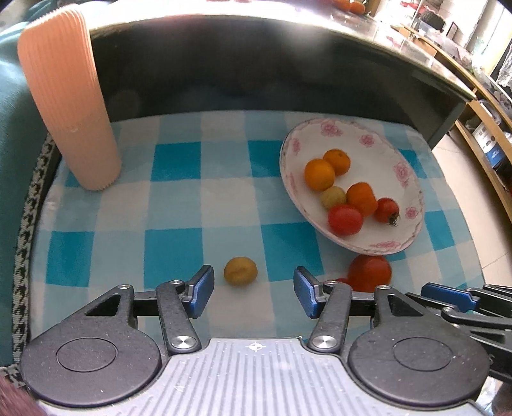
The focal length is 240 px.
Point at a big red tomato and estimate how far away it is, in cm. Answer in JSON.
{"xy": [344, 218], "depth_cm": 21.1}
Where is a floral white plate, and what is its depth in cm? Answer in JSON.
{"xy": [379, 165], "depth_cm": 28.2}
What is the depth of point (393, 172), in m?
0.274
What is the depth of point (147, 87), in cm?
24.0
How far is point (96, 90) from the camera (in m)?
0.146
